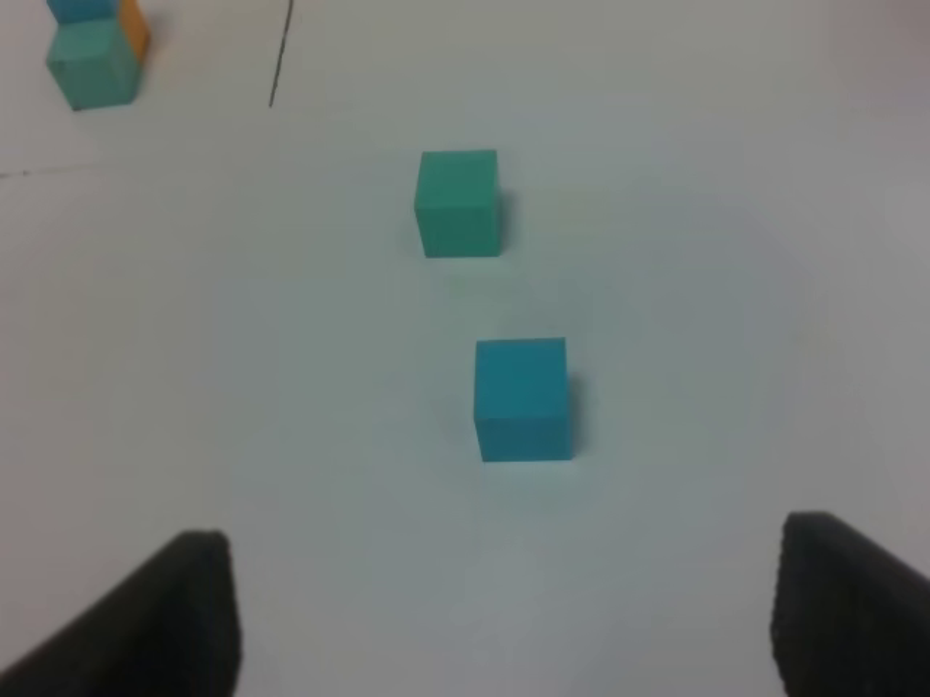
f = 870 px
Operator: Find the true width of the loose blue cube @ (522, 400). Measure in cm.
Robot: 3.9
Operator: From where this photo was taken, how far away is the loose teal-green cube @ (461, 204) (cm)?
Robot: 42.3
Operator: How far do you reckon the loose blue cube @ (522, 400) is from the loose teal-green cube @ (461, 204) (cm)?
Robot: 11.9
